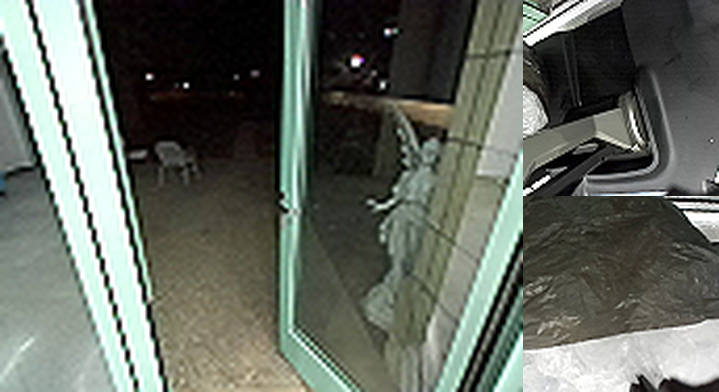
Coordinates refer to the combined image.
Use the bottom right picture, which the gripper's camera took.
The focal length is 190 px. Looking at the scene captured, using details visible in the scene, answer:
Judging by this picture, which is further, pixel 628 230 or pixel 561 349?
pixel 628 230

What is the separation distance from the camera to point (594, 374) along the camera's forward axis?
14.0cm

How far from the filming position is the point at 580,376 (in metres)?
0.140

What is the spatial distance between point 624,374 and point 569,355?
44 millimetres

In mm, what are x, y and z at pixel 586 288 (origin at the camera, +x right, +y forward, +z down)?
(-29, 155, -4)

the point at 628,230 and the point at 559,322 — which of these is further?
the point at 628,230

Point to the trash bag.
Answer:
[613,274]

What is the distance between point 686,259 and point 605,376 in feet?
0.418

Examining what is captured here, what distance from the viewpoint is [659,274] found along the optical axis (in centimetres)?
17.0

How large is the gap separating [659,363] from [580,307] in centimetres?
7.5

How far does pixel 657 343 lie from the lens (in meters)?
0.155

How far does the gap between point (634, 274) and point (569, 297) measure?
5.9 centimetres

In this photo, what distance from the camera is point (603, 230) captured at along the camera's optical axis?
196mm

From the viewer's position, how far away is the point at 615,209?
0.693 ft

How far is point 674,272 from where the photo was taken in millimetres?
174

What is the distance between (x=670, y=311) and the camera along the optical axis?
0.158m

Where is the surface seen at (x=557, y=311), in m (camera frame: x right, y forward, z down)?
(-0.050, 0.145, 0.014)
